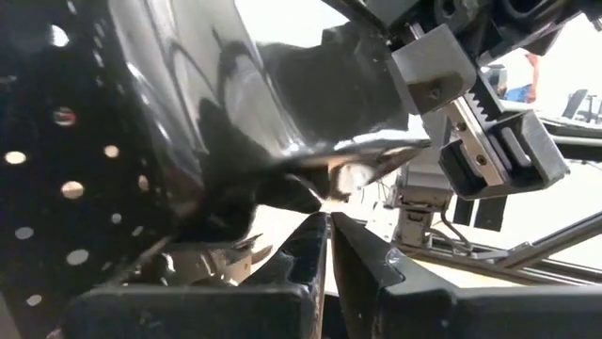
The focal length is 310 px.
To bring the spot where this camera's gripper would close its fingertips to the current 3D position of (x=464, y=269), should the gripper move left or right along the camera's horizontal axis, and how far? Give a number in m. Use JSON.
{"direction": "right", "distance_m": 0.266}

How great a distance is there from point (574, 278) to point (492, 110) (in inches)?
20.34

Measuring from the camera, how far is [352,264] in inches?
3.13

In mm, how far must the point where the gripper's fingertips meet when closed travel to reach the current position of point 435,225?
614

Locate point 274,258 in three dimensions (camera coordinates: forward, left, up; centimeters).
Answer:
(7.0, 0.7, -2.0)

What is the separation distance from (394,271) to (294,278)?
21 mm

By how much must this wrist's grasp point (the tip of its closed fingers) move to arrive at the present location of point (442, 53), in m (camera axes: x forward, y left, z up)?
(0.027, -0.053, 0.073)

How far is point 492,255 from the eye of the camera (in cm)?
50.7

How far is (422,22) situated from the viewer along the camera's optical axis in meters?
0.144

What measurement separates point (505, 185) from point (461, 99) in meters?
0.052

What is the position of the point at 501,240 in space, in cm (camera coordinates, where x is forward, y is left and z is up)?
(58.1, -38.2, -13.1)

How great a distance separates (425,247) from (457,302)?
542 mm

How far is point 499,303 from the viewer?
0.034 m

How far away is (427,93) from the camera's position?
0.465 ft

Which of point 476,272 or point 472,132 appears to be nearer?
point 472,132

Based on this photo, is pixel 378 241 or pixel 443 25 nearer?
pixel 378 241

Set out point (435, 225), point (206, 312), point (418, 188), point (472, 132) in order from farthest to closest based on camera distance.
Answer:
point (435, 225), point (418, 188), point (472, 132), point (206, 312)

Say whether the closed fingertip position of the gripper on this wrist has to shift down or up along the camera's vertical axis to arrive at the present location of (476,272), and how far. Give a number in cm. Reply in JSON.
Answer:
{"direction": "down", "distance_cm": 15.1}

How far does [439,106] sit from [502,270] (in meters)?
0.482

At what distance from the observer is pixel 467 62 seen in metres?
0.133

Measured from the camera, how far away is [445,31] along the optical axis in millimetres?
135

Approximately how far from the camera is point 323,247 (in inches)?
3.05

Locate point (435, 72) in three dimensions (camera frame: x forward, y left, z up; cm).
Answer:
(13.8, -6.1, 4.6)

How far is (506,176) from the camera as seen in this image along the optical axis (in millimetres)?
156

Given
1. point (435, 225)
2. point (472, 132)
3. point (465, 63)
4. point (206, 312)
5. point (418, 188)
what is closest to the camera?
point (206, 312)

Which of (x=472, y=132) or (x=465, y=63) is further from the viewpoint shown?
(x=472, y=132)

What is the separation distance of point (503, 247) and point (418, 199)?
215mm
